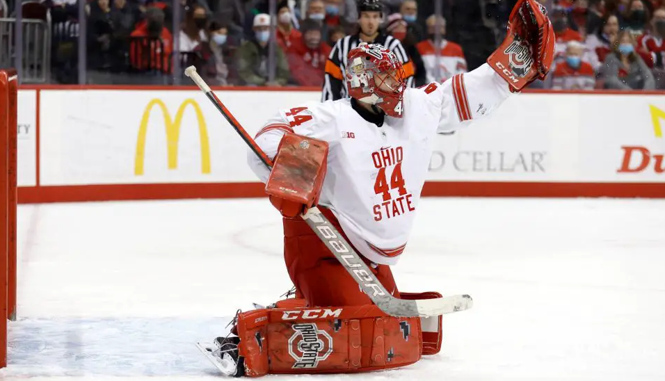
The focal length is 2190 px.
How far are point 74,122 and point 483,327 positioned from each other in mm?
7966

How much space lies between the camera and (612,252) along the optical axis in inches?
442

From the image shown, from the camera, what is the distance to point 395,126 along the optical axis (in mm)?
6374

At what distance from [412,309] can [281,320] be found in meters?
0.37

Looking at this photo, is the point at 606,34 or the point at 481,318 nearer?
the point at 481,318

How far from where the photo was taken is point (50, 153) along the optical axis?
49.1 feet

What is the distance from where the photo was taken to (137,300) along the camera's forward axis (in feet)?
27.4

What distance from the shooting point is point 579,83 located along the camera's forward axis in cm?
1695

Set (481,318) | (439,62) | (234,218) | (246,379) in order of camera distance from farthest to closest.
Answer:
(439,62), (234,218), (481,318), (246,379)

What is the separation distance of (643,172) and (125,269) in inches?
302

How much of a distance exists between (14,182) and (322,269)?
142cm

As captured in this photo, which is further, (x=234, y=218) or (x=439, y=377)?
(x=234, y=218)

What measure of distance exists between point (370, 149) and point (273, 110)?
9.92m

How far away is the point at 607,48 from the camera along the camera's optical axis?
17.1 metres

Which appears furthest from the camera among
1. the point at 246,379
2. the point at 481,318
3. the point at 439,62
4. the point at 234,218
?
the point at 439,62

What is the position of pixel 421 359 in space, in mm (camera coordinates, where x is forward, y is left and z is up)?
(6508, -263, -503)

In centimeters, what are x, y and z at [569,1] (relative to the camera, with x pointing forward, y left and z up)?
(1695, -183, 147)

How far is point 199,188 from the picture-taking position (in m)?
15.9

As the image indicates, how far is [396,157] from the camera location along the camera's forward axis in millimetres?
6316

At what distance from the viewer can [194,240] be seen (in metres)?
11.8

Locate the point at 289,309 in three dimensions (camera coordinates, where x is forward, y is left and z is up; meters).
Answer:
(6.18, 0.12, -0.33)

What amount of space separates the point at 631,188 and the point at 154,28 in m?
3.88

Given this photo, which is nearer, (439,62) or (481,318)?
(481,318)
